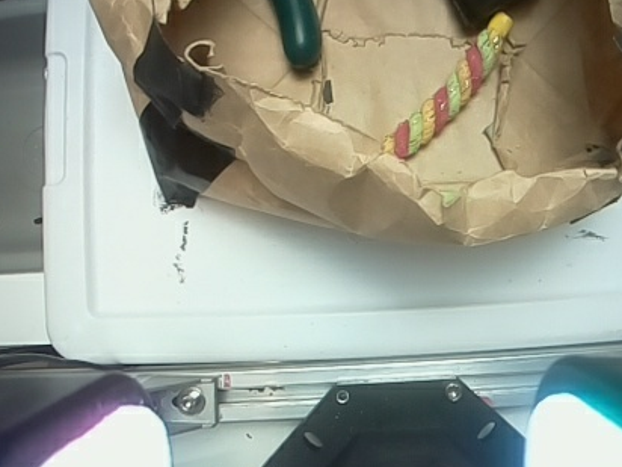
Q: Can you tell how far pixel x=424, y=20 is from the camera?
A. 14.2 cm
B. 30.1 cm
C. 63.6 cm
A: B
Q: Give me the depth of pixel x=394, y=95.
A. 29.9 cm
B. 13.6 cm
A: A
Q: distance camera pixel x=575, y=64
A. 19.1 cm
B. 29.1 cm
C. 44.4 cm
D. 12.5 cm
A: B
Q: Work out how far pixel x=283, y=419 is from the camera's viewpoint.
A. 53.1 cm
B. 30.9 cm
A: B
